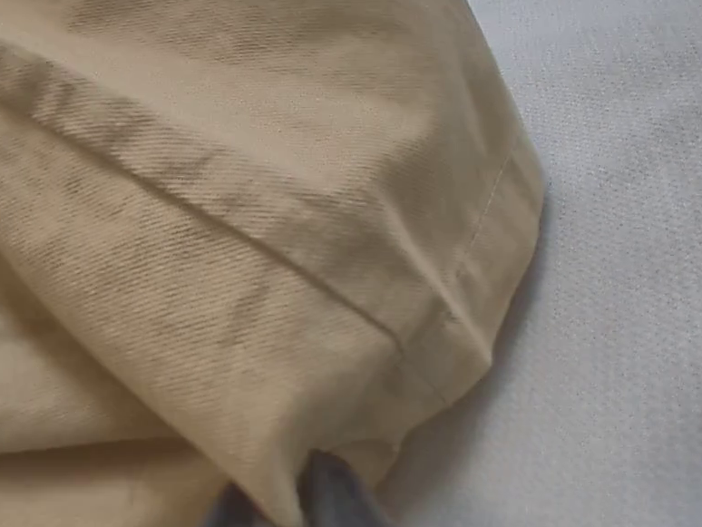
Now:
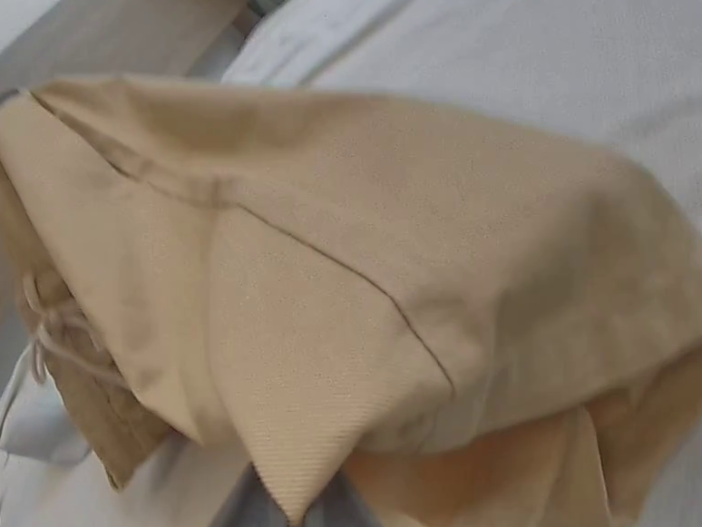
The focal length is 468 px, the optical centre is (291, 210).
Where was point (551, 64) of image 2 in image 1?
out of view
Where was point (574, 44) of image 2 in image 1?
out of view
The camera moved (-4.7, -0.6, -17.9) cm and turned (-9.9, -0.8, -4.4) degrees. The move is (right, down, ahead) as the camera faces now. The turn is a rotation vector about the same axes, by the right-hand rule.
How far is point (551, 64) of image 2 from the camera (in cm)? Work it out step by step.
Match in image 1: out of view, so can't triangulate
Estimated depth ≈ 31.3 cm
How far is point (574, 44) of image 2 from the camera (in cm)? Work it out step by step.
Match in image 1: out of view, so can't triangulate
Estimated depth ≈ 30.6 cm
